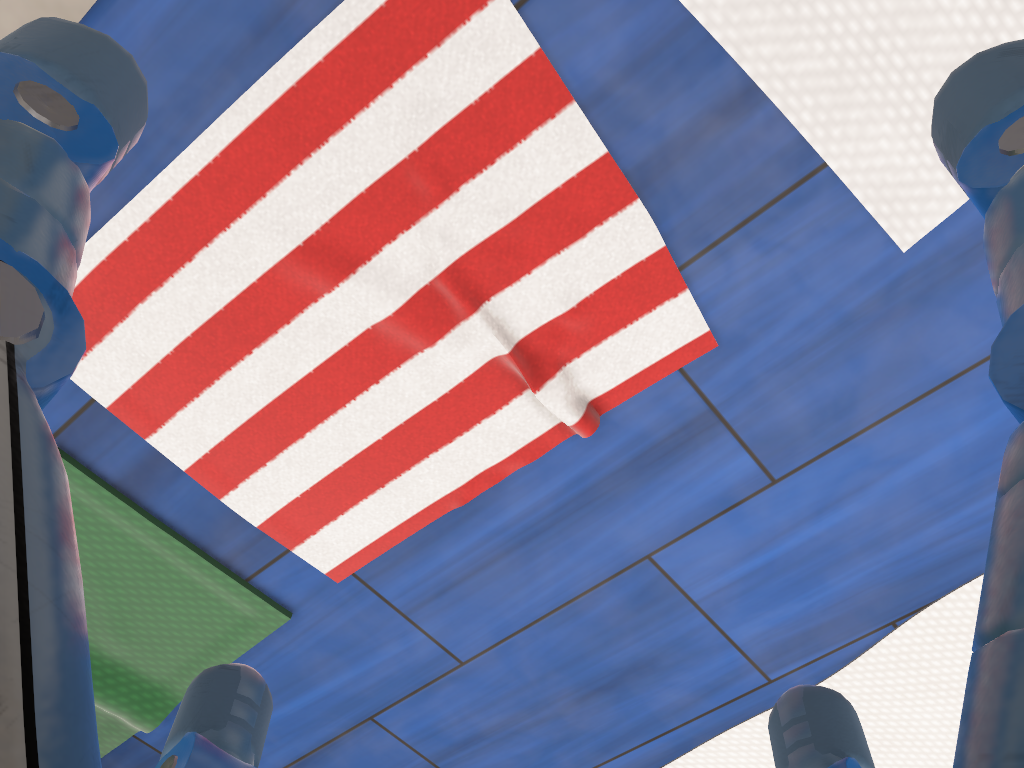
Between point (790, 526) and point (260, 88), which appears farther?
point (790, 526)

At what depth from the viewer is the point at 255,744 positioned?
0.155m

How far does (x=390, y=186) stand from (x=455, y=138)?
3.5 cm

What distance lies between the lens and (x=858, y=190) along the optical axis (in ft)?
1.116

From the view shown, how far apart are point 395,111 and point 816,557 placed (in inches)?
12.65

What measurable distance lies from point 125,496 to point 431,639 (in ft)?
0.632

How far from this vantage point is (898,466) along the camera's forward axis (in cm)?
41.0

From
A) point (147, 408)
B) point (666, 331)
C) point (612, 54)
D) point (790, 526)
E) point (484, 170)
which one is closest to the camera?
point (612, 54)

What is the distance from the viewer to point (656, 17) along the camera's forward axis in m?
0.310

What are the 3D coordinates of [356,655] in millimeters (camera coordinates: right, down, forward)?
(-96, 167, 490)

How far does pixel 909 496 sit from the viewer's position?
420 mm

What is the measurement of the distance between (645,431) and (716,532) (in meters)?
0.078

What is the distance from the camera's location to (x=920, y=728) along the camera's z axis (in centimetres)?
50.8

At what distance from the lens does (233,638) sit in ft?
1.573

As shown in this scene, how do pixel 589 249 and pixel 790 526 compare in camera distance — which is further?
pixel 790 526

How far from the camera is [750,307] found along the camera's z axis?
0.369 metres

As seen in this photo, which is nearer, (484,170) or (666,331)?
(484,170)

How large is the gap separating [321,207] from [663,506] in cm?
23.2

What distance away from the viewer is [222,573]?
1.486 ft

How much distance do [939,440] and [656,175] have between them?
0.203 meters

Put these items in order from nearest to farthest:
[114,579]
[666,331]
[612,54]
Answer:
1. [612,54]
2. [666,331]
3. [114,579]

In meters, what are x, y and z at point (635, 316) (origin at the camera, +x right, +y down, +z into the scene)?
(0.058, -0.032, 0.372)

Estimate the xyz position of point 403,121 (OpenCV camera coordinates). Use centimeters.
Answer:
(-4.5, -10.9, 33.1)
